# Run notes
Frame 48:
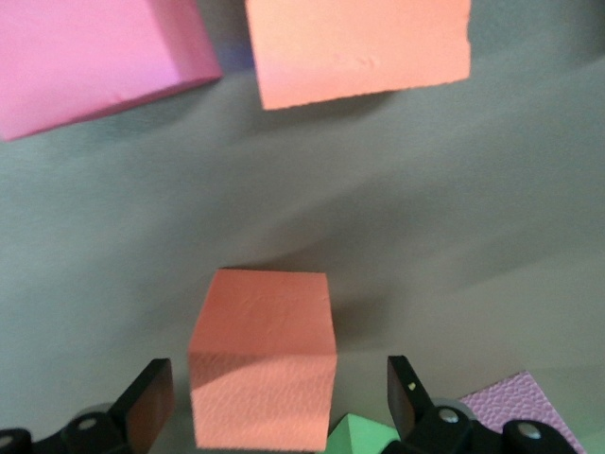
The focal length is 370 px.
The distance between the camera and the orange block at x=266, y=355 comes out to 14.4cm.
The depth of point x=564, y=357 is 22.2cm.
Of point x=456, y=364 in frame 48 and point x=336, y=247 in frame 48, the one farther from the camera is point x=456, y=364 in frame 48.
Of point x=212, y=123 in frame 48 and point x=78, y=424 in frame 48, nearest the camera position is point x=78, y=424 in frame 48.
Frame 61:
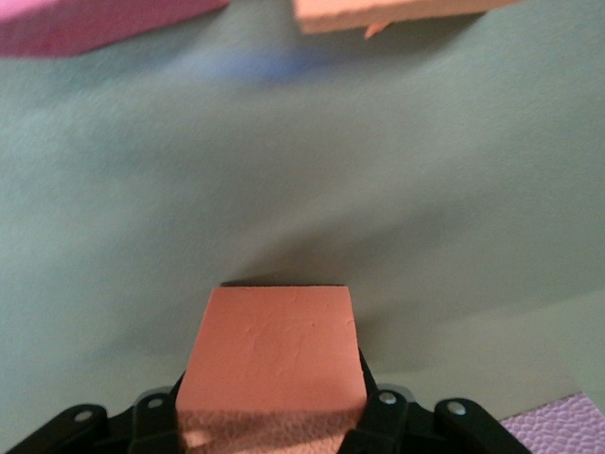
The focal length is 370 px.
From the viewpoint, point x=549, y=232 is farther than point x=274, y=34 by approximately 3.1cm.
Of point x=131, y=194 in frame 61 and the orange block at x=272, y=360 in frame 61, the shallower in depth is the orange block at x=272, y=360 in frame 61.
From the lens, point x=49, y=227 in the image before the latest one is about 18.7cm away.
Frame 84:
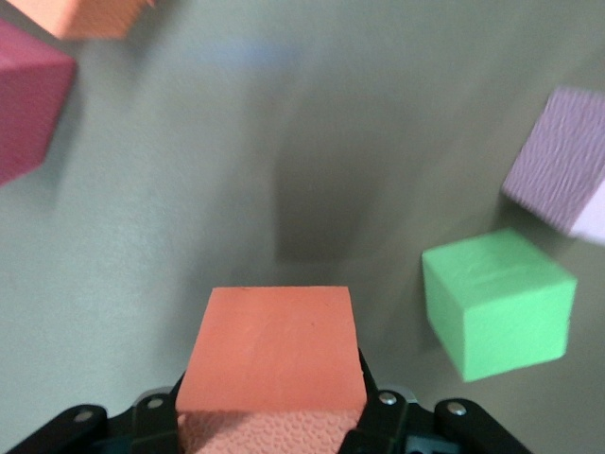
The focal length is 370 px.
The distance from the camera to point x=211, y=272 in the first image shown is 19.8cm.
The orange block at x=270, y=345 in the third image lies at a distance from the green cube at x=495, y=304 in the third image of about 12.6cm.
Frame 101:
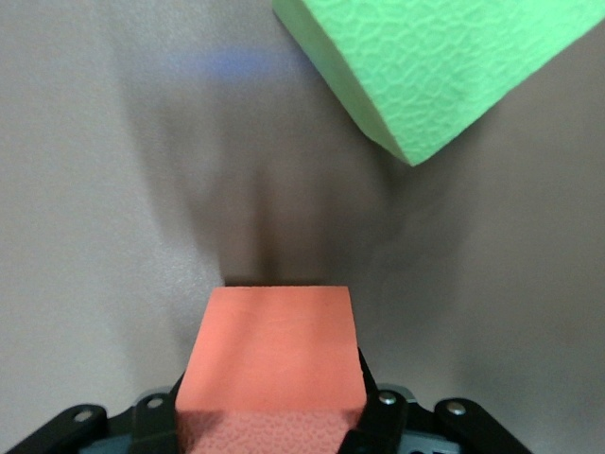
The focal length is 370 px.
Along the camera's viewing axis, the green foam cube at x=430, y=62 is 8.6cm out.
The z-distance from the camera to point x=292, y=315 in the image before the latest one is 13.8cm.
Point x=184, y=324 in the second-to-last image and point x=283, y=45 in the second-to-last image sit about 18.4cm from each other.
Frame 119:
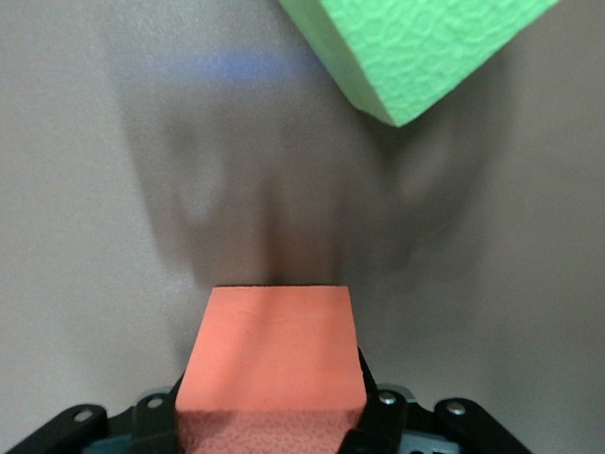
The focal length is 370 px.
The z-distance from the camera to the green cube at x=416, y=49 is 7.2cm.
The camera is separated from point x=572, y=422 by 22.3cm.
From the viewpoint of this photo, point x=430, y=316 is 17.9cm away.
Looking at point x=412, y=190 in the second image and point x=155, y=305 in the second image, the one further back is point x=155, y=305 in the second image.
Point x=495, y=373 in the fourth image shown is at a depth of 22.4cm.
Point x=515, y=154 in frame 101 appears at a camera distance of 16.4cm.
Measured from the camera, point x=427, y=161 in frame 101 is 16.0cm away.
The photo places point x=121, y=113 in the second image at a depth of 13.0cm.
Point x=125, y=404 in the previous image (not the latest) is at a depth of 19.6cm.
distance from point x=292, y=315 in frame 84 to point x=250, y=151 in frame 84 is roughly 9.8cm
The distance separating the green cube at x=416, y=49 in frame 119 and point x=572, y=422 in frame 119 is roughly 25.9cm.
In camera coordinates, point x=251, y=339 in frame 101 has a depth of 12.6cm.
